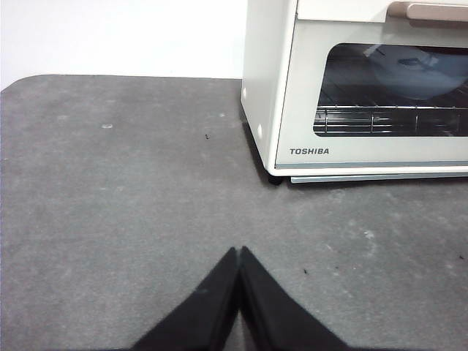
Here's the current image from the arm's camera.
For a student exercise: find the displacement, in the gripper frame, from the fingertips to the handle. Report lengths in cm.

That's 15.8 centimetres right, 9.7 centimetres up and 17.1 centimetres forward.

